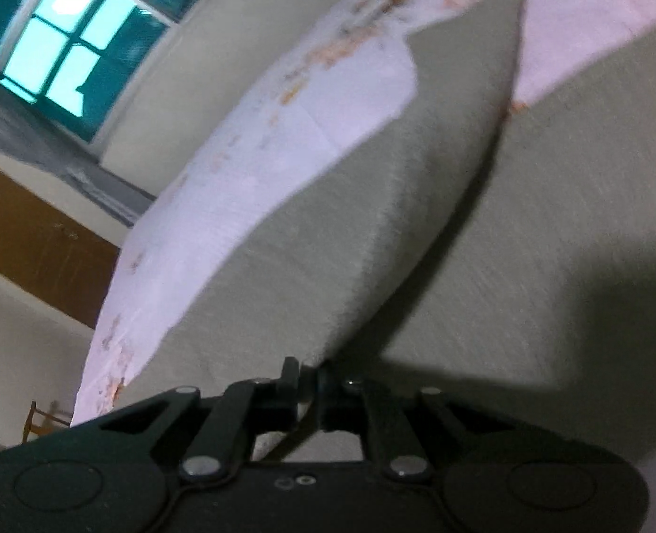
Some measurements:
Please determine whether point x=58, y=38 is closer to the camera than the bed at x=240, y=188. No
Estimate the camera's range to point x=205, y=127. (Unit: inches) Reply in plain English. The depth of point x=205, y=127 is 61 inches.
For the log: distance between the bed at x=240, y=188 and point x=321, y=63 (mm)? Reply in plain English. The straight-line distance between the bed at x=240, y=188 and point x=321, y=63 is 293 millimetres.
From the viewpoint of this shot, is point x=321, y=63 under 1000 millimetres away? Yes
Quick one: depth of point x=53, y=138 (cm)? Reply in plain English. In camera coordinates, point x=53, y=138 has a depth of 133 centimetres.
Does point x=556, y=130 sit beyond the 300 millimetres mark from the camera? No
